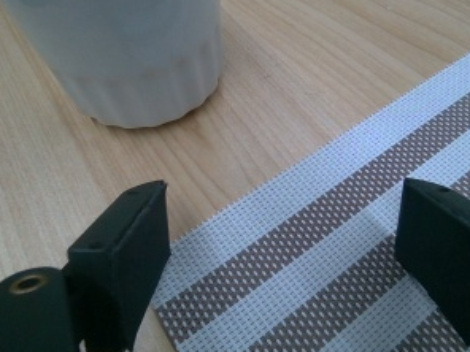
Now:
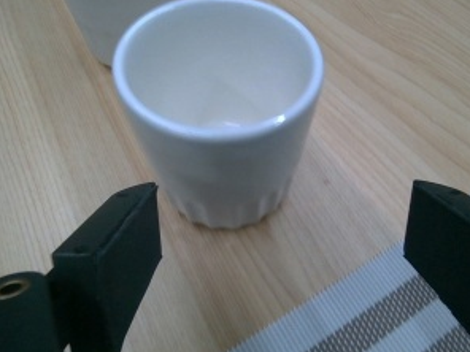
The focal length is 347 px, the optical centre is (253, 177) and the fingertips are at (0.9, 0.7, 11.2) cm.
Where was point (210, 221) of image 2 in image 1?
[124, 120]
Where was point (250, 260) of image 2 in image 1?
[175, 161]
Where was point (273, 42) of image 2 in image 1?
out of view
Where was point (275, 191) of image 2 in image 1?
[187, 60]
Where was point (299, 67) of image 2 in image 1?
out of view
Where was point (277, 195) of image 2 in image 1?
[195, 77]
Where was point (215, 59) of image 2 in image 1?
out of view
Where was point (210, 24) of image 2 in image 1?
out of view
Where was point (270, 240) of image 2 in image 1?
[200, 138]
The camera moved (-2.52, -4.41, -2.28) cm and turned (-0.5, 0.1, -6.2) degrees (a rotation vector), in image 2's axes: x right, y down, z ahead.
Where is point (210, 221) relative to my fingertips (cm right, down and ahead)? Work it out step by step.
Match in image 1: (124, 120)
Lens distortion: small
With the camera's turn undone = (124, 120) rotated by (0.5, -0.1, 6.2) degrees = (130, 103)
Shift in y = 103 - 221 = -118 px
Pixels from centre = 103 - 177 = -74 px
Depth = (focal length * move down - pixels from centre * move ahead) / shift = (347 * (-4.41) - (-74) * (-2.28)) / (-118) = (-1530.27 - 168.72) / (-118) = -1698.99 / (-118) = 14.4 cm
Right of the camera = (x - centre x) * depth / focal length = (210 - 253) * 14.4 / 347 = -1.8 cm
Down from the camera = (y - centre y) * depth / focal length = (221 - 177) * 14.4 / 347 = 1.8 cm
From the fingertips = (right, down, depth) - fingertips = (-1.8, 1.8, 14.4) - (0.9, 0.7, 11.2) = (-2.7, 1.1, 3.2) cm
Between the fingers? no
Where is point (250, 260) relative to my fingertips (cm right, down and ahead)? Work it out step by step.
Match in image 1: (175, 161)
Lens distortion: small
With the camera's turn undone = (175, 161) rotated by (0.5, -0.1, 6.2) degrees = (177, 150)
Shift in y = 150 - 260 = -110 px
Pixels from centre = 150 - 177 = -27 px
Depth = (focal length * move down - pixels from centre * move ahead) / shift = (347 * (-4.41) - (-27) * (-2.28)) / (-110) = (-1530.27 - 61.56) / (-110) = -1591.83 / (-110) = 14.5 cm
Right of the camera = (x - centre x) * depth / focal length = (250 - 253) * 14.5 / 347 = -0.1 cm
Down from the camera = (y - centre y) * depth / focal length = (260 - 177) * 14.5 / 347 = 3.5 cm
From the fingertips = (right, down, depth) - fingertips = (-0.1, 3.5, 14.5) - (0.9, 0.7, 11.2) = (-1.0, 2.8, 3.3) cm
Between the fingers? no
